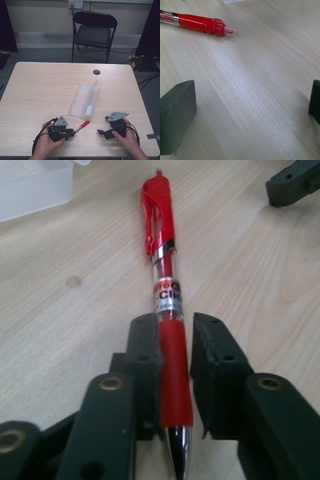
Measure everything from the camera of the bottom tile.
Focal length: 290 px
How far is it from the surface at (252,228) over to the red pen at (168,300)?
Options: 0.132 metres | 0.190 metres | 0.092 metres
0.092 metres
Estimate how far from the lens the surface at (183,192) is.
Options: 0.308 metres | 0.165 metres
0.165 metres
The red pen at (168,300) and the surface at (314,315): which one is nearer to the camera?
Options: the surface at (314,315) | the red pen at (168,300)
the red pen at (168,300)
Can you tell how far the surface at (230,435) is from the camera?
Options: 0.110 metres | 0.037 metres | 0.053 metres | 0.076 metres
0.076 metres
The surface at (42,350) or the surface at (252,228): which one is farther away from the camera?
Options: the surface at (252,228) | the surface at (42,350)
the surface at (252,228)
